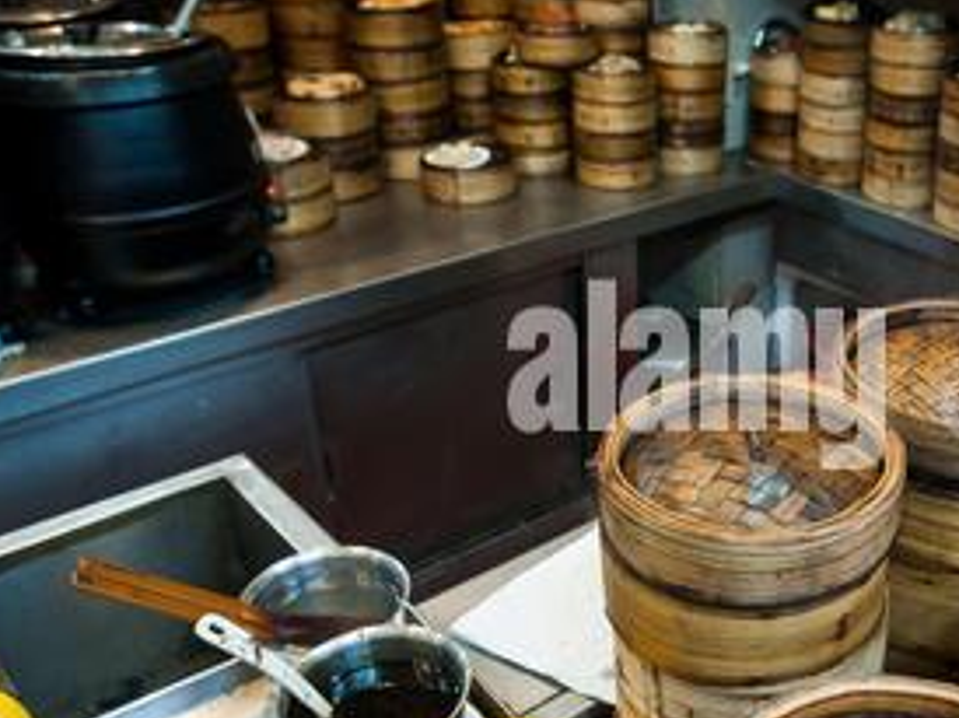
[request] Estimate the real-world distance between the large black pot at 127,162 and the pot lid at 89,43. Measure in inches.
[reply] 5.7
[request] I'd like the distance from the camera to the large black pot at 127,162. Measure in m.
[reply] 1.613
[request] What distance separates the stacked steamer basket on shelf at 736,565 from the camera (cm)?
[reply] 84.5
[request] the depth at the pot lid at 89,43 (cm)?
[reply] 162.3
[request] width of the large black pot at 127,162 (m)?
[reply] 0.363
